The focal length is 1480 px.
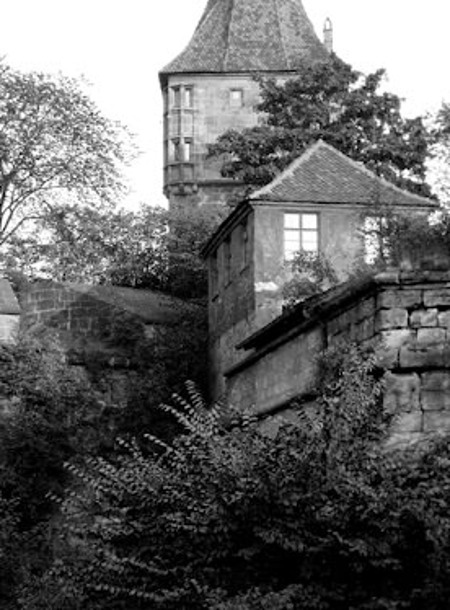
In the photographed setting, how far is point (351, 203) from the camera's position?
27.4 meters

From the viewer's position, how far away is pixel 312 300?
49.1 ft

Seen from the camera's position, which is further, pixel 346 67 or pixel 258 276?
pixel 346 67

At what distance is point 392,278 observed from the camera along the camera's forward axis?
12334mm

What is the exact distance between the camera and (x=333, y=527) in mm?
10477

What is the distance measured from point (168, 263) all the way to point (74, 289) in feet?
23.7

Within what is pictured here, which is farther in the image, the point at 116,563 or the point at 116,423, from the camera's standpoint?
the point at 116,423

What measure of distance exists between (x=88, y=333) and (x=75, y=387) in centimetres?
208

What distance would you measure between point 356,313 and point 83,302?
19.1 metres

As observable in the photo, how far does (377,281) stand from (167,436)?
17828 mm

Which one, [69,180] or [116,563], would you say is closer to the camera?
[116,563]

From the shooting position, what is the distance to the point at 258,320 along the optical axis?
26.8 meters

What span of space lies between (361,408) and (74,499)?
300 centimetres

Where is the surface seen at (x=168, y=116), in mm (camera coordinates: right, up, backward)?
(-2135, 7146, -56247)

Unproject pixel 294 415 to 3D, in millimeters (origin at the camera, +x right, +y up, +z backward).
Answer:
(733, -1164, -15721)

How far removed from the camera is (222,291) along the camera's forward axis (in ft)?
98.3

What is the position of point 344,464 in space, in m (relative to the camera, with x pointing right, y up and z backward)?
(0.88, -1.17, -10.94)

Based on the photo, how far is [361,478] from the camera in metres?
10.7

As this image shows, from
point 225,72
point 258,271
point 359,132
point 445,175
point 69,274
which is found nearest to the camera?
point 445,175

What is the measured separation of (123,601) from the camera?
11.4 metres

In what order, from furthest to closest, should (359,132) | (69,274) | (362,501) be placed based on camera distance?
(69,274) → (359,132) → (362,501)

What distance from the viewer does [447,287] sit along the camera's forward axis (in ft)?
40.2

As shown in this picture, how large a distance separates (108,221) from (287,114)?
29.7 feet
